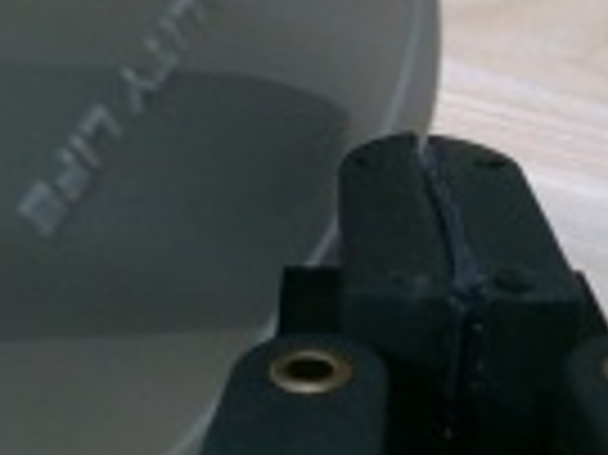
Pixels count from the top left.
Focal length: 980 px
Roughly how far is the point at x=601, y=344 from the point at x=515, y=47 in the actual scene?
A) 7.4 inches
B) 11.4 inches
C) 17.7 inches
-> A
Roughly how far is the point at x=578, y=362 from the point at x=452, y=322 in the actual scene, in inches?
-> 0.4 inches.
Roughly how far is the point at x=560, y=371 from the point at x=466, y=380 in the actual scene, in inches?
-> 0.4 inches.
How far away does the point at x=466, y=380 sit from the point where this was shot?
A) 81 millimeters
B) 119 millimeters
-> A
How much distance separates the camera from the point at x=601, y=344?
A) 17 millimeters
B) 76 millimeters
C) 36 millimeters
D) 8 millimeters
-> B
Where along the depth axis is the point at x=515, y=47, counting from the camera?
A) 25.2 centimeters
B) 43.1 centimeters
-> A
